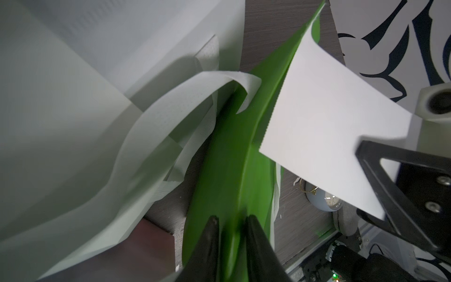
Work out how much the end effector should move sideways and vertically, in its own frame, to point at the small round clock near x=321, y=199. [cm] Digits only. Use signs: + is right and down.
20.9, 19.3
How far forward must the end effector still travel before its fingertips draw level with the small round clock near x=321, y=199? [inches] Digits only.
7.7
